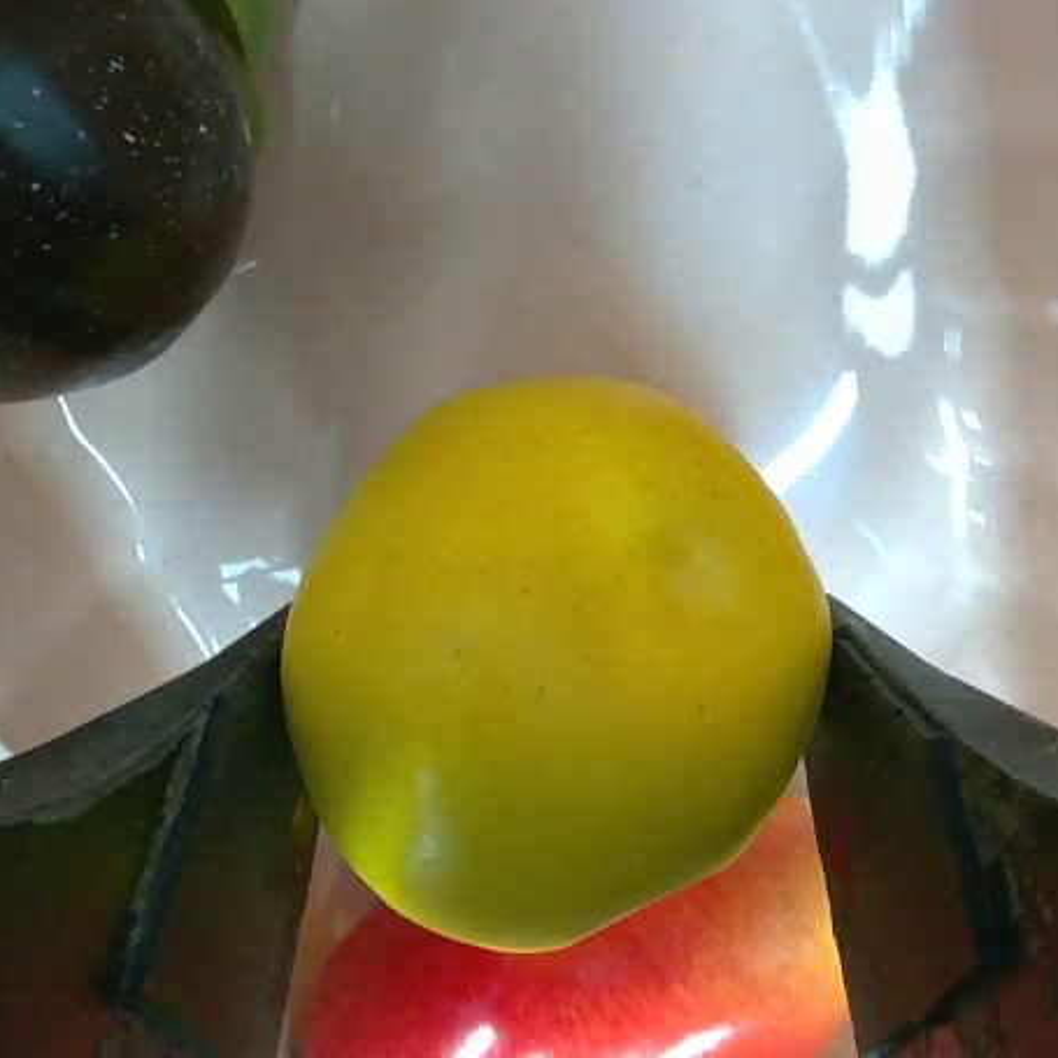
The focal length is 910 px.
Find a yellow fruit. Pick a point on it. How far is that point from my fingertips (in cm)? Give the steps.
Where the fingertips would meet: at (571, 618), depth: about 14.9 cm
Yellow fruit: at (561, 633), depth: about 9.3 cm
Forward = object depth - fingertip depth = 9.3 - 14.9 = -5.6 cm
Right of the fingertips: about -0.1 cm
Down from the fingertips: about -0.6 cm
Distance = sqrt(forward^2 + right^2 + down^2) = sqrt((-5.6)^2 + (-0.1)^2 + (-0.6)^2) = 5.6 cm
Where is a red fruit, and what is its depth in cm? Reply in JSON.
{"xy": [721, 970], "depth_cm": 16.3}
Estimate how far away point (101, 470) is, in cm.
16.1
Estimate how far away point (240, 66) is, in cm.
11.0
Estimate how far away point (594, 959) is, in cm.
16.1
